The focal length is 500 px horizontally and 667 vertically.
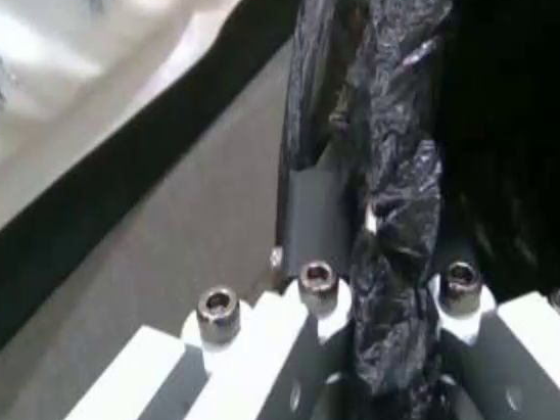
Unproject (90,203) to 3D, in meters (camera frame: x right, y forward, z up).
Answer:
(-0.134, 0.369, 0.004)

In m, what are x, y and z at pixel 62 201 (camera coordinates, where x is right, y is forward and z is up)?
(-0.144, 0.347, 0.005)

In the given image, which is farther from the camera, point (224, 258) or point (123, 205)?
point (224, 258)

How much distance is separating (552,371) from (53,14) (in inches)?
9.89

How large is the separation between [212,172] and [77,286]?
13.2 cm

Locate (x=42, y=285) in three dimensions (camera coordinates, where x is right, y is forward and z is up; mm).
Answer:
(-163, 363, -38)

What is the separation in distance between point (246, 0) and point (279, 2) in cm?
5.3

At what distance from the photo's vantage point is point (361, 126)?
0.328 ft

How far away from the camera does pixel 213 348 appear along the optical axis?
0.312ft

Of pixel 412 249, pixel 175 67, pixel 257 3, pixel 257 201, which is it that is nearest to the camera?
pixel 412 249

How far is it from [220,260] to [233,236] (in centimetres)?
2.2

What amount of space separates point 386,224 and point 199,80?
339 mm

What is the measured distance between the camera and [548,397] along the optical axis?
73mm

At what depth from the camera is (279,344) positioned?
8.5cm

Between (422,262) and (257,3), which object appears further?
(257,3)

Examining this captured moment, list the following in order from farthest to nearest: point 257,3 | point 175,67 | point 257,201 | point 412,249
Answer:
point 257,201 > point 257,3 > point 175,67 > point 412,249

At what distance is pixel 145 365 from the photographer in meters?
0.085

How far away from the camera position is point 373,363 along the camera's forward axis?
9.2cm

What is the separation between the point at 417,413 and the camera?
0.302 feet

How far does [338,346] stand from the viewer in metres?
0.097

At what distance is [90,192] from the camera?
1.196 ft

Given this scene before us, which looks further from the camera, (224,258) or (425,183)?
(224,258)

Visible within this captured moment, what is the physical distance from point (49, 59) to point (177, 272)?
238 millimetres
